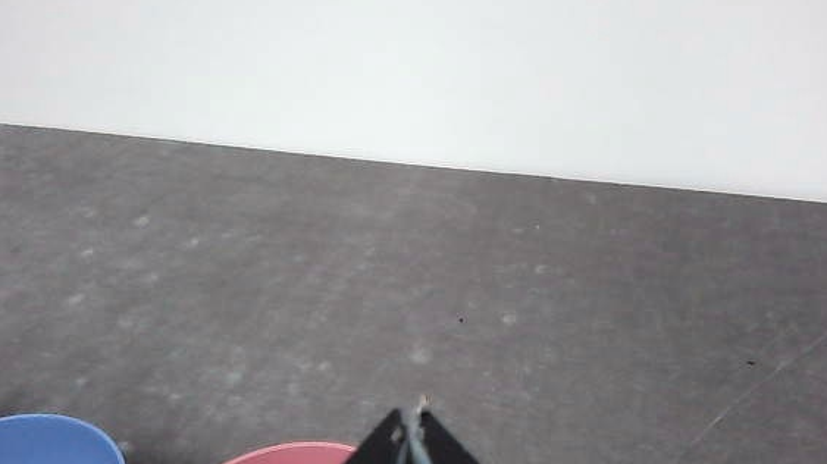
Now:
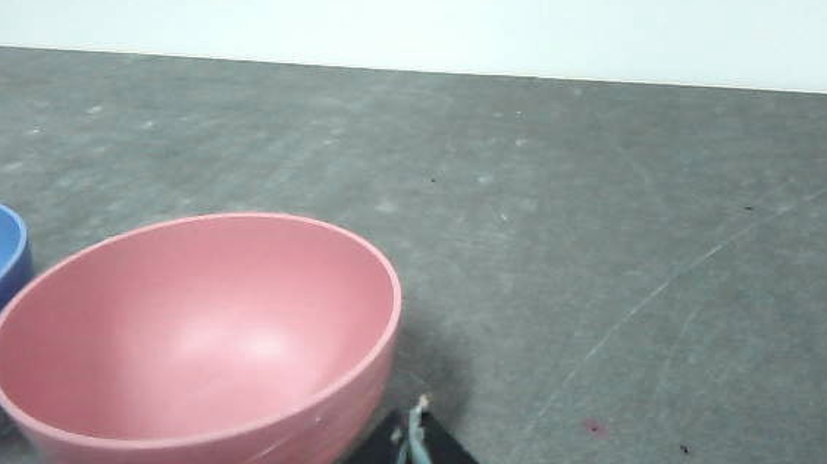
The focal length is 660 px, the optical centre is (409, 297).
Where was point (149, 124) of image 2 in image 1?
[194, 242]
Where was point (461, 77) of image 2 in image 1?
[482, 175]
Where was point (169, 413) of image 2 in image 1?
out of view
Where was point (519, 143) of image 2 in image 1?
[539, 269]
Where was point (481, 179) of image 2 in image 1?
[505, 320]
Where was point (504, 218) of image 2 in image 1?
[528, 372]
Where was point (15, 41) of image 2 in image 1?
[54, 124]
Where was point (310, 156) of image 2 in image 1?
[347, 287]
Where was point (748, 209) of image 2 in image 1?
[750, 363]
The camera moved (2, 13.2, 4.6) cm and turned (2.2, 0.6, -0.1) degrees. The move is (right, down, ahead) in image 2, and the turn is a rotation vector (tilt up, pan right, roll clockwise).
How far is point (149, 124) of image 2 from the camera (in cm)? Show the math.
In image 1: (194, 242)
Lens distortion: small
With the camera's turn undone = (194, 242) rotated by (-2.2, -0.6, 0.1) degrees = (187, 267)
Parallax in y = 267 - 124 = 143 px
Pixels from centre = 267 - 297 = -30 px
Depth = (focal length * move down - pixels from centre * move ahead) / parallax = (660 * 13.2 - (-30) * 4.6) / 143 = (8712 - (-138)) / 143 = 8850 / 143 = 61.9 cm
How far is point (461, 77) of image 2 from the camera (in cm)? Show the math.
In image 1: (482, 175)
Lens distortion: small
With the camera's turn undone = (482, 175) rotated by (-2.2, -0.6, 0.1) degrees = (475, 201)
Parallax in y = 201 - 77 = 124 px
Pixels from centre = 201 - 297 = -96 px
Depth = (focal length * move down - pixels from centre * move ahead) / parallax = (660 * 13.2 - (-96) * 4.6) / 124 = (8712 - (-441.6)) / 124 = 9153.6 / 124 = 73.8 cm
